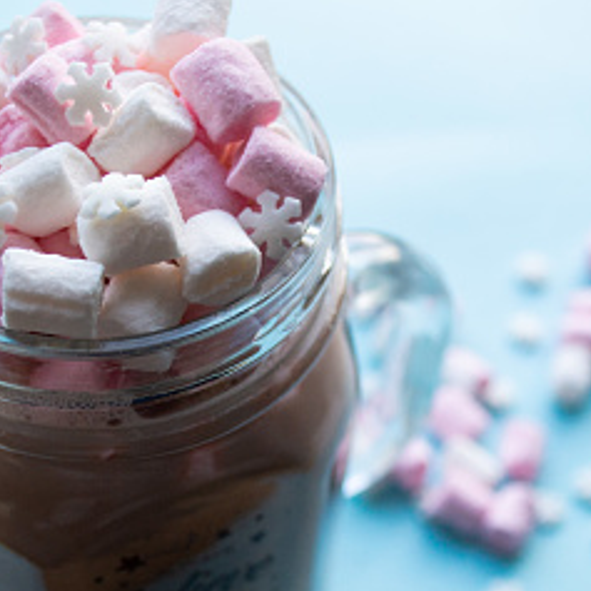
farther from viewpoint the glass handle at (392, 350) vs the pink marshmallow at (228, 88): the glass handle
the pink marshmallow at (228, 88) - width: 0.013 meters
Euclidean distance the pink marshmallow at (228, 88) to the glass mug at (143, 470): 0.060 meters
